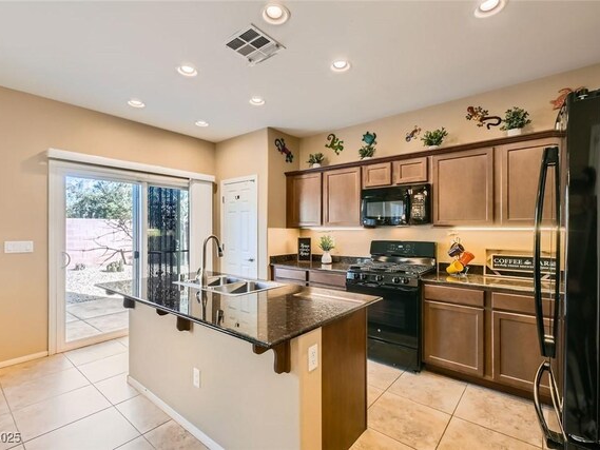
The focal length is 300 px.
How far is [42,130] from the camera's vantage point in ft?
10.7

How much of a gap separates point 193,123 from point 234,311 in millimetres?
3185

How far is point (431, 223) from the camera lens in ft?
11.0

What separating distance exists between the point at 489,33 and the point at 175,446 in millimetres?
3610

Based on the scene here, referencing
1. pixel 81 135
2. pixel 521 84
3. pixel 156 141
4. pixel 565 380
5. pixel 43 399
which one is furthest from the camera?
pixel 156 141

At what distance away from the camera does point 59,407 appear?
94.0 inches

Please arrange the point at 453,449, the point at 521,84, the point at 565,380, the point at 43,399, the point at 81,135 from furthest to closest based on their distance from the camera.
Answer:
the point at 81,135 > the point at 521,84 > the point at 43,399 > the point at 453,449 > the point at 565,380

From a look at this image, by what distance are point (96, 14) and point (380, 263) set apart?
3.45m

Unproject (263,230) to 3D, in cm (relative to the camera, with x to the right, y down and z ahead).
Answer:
(-53, 8, 428)

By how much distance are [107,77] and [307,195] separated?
263 centimetres

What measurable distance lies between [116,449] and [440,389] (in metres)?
2.56

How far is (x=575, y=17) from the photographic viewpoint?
2053 millimetres

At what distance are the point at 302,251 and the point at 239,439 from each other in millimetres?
2996

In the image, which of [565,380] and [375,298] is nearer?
[565,380]

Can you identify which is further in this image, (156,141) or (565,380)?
(156,141)

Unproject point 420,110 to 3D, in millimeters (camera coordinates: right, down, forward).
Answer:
(1448, -1385, 3635)

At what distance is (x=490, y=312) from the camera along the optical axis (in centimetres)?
263

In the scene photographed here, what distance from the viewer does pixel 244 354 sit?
5.87ft

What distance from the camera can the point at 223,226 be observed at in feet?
16.0

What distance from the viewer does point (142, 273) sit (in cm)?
415

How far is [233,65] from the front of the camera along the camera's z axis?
8.70ft

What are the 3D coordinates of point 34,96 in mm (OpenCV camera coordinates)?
(-2855, -1381, 3217)
